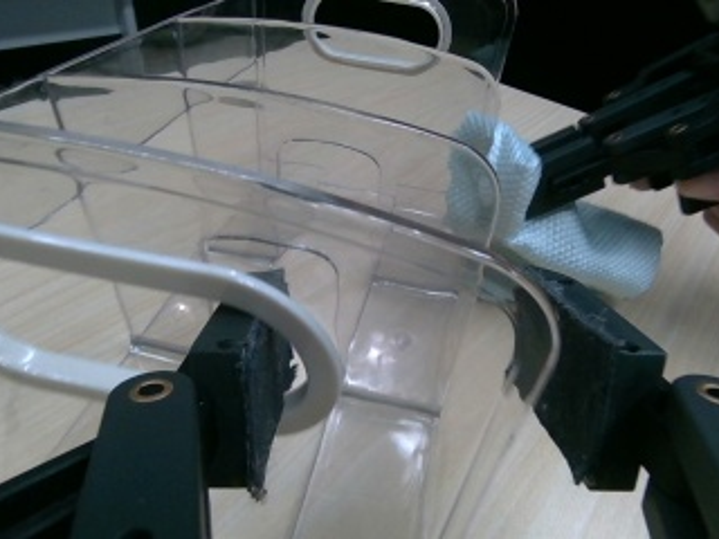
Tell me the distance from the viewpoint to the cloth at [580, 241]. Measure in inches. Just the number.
8.6

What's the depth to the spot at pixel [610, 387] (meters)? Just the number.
0.070

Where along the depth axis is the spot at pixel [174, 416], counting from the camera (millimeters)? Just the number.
61

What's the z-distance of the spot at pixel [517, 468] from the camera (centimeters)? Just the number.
19.9

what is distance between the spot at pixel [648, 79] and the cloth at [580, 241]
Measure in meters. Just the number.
0.078

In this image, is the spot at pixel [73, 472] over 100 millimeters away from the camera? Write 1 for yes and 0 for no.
0

